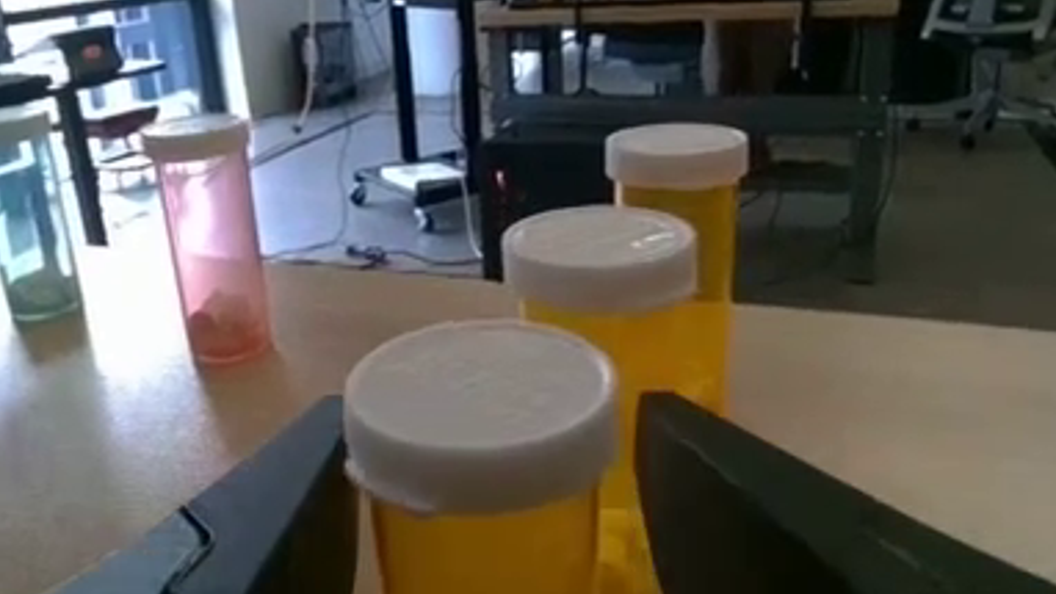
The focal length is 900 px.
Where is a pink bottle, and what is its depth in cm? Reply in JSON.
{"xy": [197, 147], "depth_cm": 21.5}
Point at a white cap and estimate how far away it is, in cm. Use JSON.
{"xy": [479, 421], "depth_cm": 7.9}
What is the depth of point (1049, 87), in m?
3.82
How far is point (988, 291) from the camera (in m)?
2.52
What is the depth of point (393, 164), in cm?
359.6
